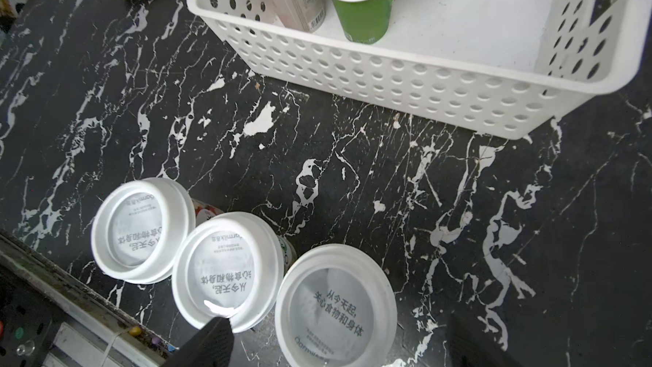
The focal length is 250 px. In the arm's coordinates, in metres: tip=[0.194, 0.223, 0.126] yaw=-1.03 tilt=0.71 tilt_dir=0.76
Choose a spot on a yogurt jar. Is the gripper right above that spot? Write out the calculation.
Yogurt jar: pixel (337, 305)
Going straight down, the gripper lands at: (356, 304)
Error right in the picture ≈ -0.012 m
Error up in the picture ≈ -0.002 m
Picture right, in the arm's axes = (cos(yaw), sin(yaw)) = (cos(-1.03), sin(-1.03)) = (0.515, -0.857)
Picture up, in the arm's axes = (-sin(yaw), cos(yaw)) = (0.857, 0.515)
Move = error right · picture right + error up · picture up = -0.012 · (0.515, -0.857) + (-0.002) · (0.857, 0.515) = (-0.008, 0.009) m
Target = tip + move = (0.194, 0.223) + (-0.008, 0.009) = (0.186, 0.232) m
Length of the move = √((-0.008)² + 0.009²) = 0.012 m
Lined up (within 0.02 m)? 0.012 < 0.02, so yes
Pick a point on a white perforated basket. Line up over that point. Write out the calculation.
White perforated basket: pixel (495, 53)
Going straight down, the gripper lands at: (356, 304)
Error right in the picture ≈ 0.121 m
Error up in the picture ≈ 0.190 m
Picture right, in the arm's axes = (cos(yaw), sin(yaw)) = (cos(-1.03), sin(-1.03)) = (0.515, -0.857)
Picture up, in the arm's axes = (-sin(yaw), cos(yaw)) = (0.857, 0.515)
Move = error right · picture right + error up · picture up = 0.121 · (0.515, -0.857) + 0.190 · (0.857, 0.515) = (0.225, -0.006) m
Target = tip + move = (0.194, 0.223) + (0.225, -0.006) = (0.419, 0.217) m
Length of the move = √(0.225² + (-0.006)²) = 0.225 m
Lined up to begin with (within 0.02 m)? 0.225 ≥ 0.02, so no
